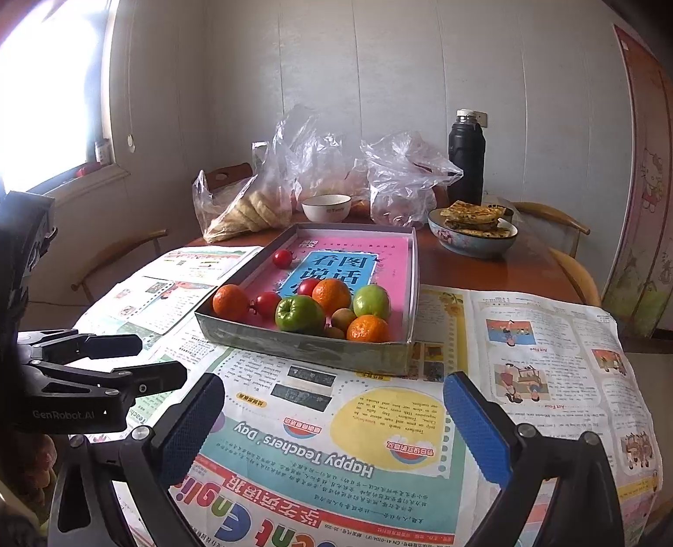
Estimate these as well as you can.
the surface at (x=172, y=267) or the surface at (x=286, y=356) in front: surface at (x=286, y=356)
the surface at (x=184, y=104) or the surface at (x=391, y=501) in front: surface at (x=391, y=501)
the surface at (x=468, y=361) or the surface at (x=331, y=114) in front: surface at (x=468, y=361)
